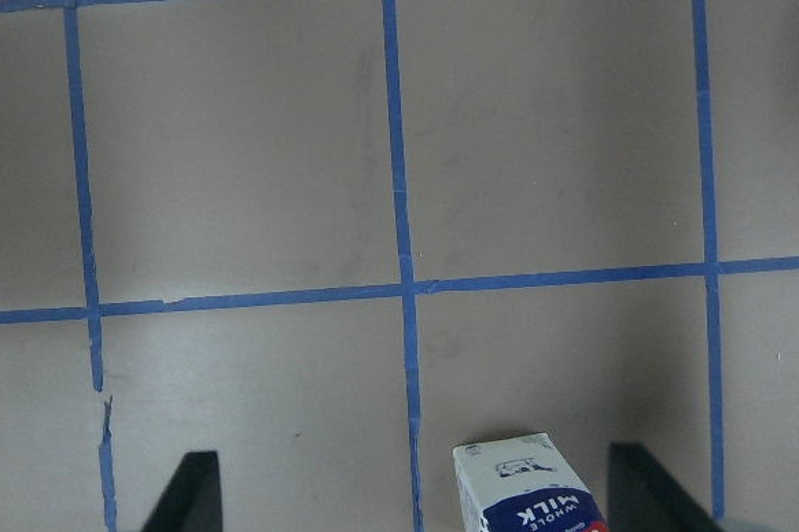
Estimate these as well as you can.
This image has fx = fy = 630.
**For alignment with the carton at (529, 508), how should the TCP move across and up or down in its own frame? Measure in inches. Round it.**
The gripper should go 3 in right and 5 in down.

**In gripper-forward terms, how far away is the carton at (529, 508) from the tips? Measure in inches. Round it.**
Something like 8 in.

